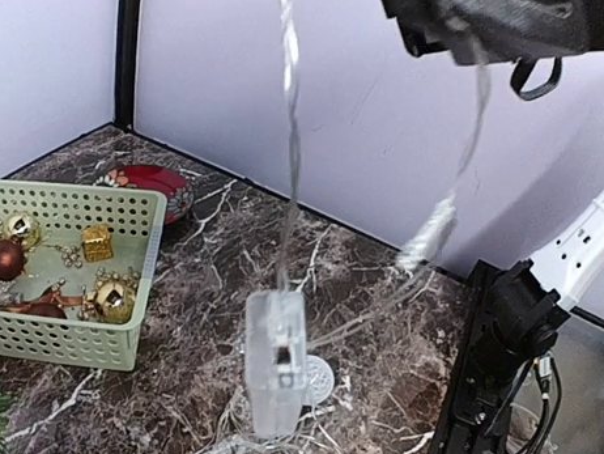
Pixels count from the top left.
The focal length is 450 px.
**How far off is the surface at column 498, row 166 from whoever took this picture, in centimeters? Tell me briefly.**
The distance between the lens and the surface at column 498, row 166 is 60.4 cm.

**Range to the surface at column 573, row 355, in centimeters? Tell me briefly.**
The range from the camera to the surface at column 573, row 355 is 55.1 cm.

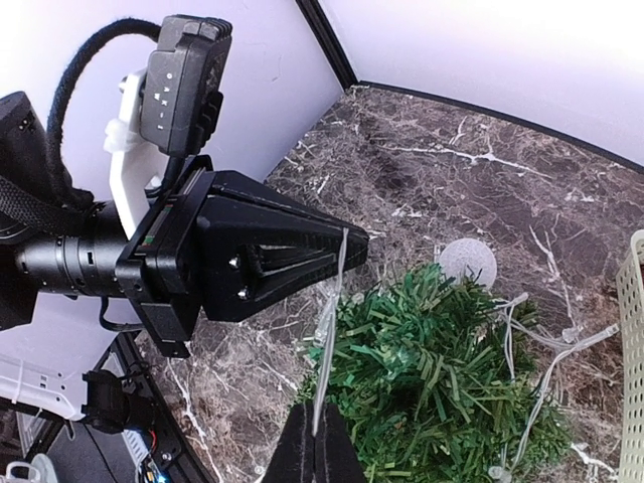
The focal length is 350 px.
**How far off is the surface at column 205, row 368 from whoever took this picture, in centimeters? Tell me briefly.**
The distance between the lens and the surface at column 205, row 368 is 49.3 cm.

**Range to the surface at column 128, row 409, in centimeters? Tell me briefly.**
The range from the camera to the surface at column 128, row 409 is 43.1 cm.

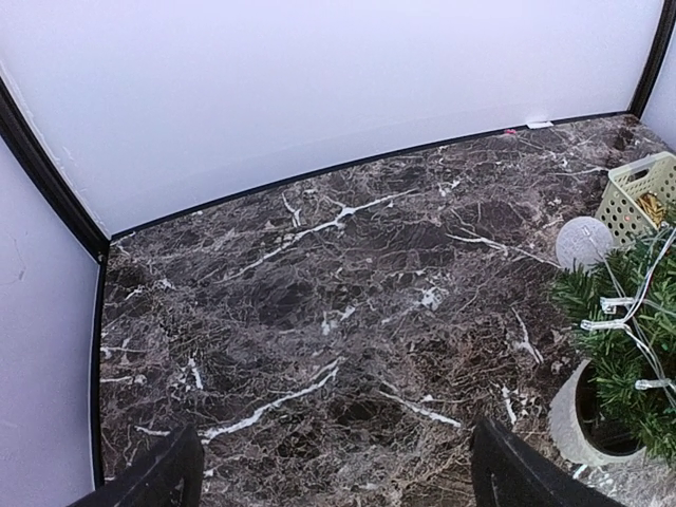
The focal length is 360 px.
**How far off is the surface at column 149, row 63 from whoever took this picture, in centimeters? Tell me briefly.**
The distance between the lens and the surface at column 149, row 63 is 35.9 cm.

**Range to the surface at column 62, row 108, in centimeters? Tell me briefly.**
The range from the camera to the surface at column 62, row 108 is 35.2 cm.

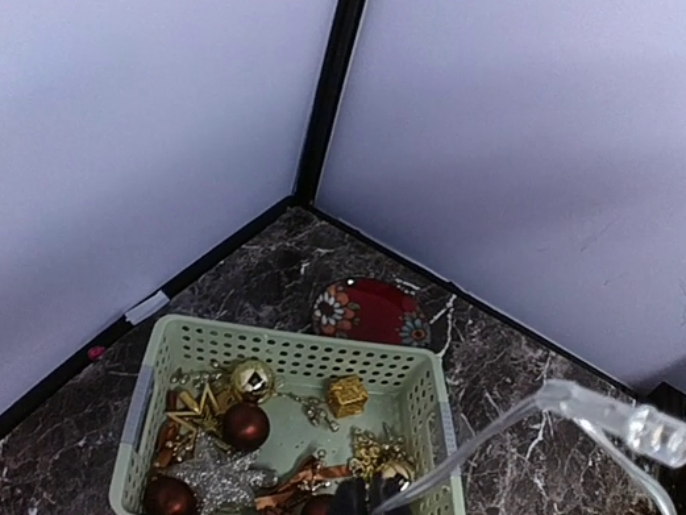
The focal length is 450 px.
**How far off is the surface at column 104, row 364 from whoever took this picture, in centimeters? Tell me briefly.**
The distance between the lens and the surface at column 104, row 364 is 45.5 cm.

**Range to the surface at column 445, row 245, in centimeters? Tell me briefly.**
The range from the camera to the surface at column 445, row 245 is 72.9 cm.

